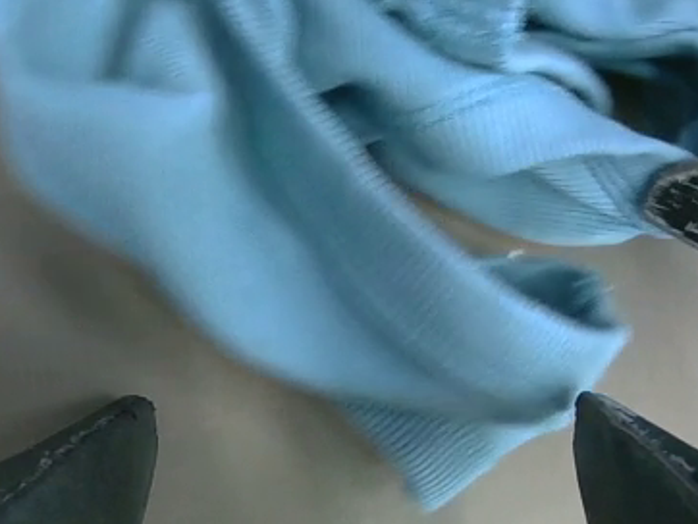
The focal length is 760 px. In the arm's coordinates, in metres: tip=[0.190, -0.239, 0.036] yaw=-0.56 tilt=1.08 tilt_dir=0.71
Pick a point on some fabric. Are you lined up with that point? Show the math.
Fabric: pixel (240, 47)
Spot straight below the gripper: (344, 414)
Gap right in the image ~ -0.031 m
Gap up in the image ~ 0.063 m
Image right, in the arm's axes = (cos(yaw), sin(yaw)) = (cos(-0.56), sin(-0.56)) = (0.847, -0.531)
Image up, in the arm's axes = (-sin(yaw), cos(yaw)) = (0.531, 0.847)
Move = gap right * image right + gap up * image up = -0.031 * (0.847, -0.531) + 0.063 * (0.531, 0.847) = (0.007, 0.070) m
Target = tip + move = (0.190, -0.239) + (0.007, 0.070) = (0.197, -0.169) m
Length of the move = sqrt(0.007**2 + 0.070**2) = 0.070 m
Lined up (within 0.02 m)? 0.070 >= 0.02, so no
